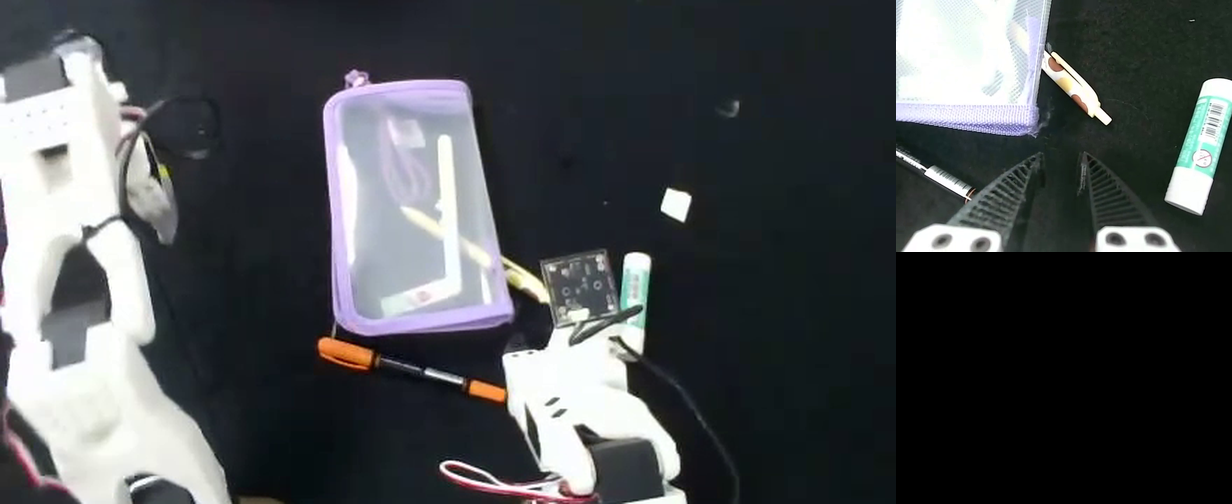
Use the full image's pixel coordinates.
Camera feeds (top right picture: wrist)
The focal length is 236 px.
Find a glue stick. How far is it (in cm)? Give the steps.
Position in the image: (1198, 147)
Edges: (1182, 209), (1225, 79)
Apparent size = sqrt((1225 - 1182)**2 + (209 - 79)**2) = 137 px
Physical size ~ 8.5 cm
Depth = focal length * physical size / apparent size = 236 * 8.5 / 137 = 14.6 cm
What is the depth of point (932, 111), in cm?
12.9
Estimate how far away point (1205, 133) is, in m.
0.143
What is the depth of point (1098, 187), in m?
0.104
